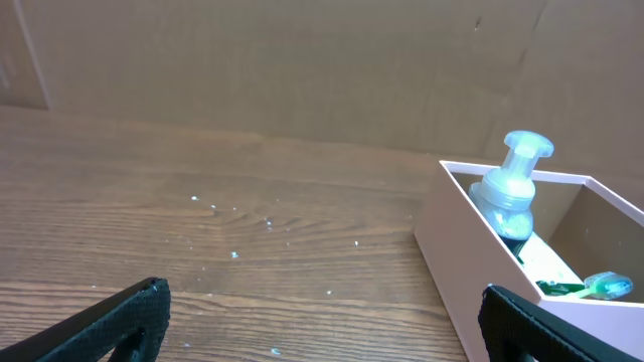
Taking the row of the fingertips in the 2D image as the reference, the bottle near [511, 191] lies above it.
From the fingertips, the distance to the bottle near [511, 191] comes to 0.239 m.
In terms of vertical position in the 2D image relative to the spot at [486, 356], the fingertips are further up.
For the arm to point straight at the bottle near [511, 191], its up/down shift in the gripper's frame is 0.054 m down.
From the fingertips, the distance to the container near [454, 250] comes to 0.243 m.
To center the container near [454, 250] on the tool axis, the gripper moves 0.122 m to the right and 0.119 m down.
